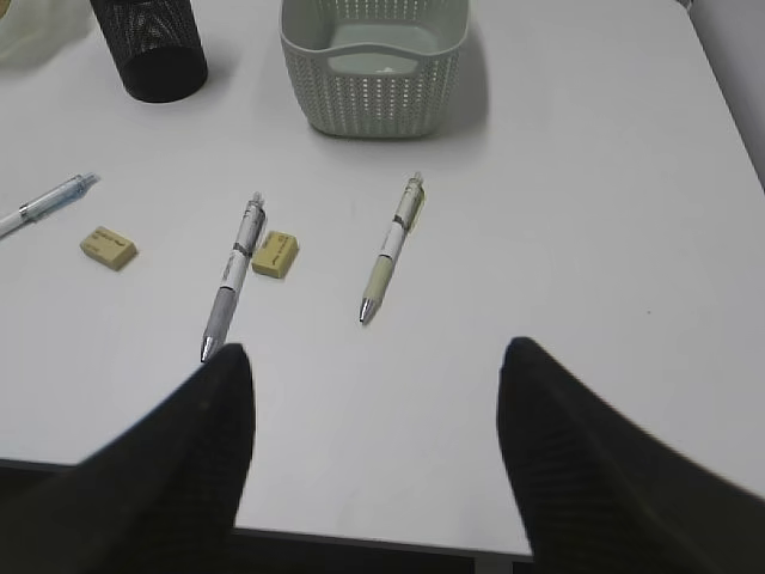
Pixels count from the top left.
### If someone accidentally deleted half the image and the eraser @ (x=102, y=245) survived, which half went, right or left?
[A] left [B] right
B

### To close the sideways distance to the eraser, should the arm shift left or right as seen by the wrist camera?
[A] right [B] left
B

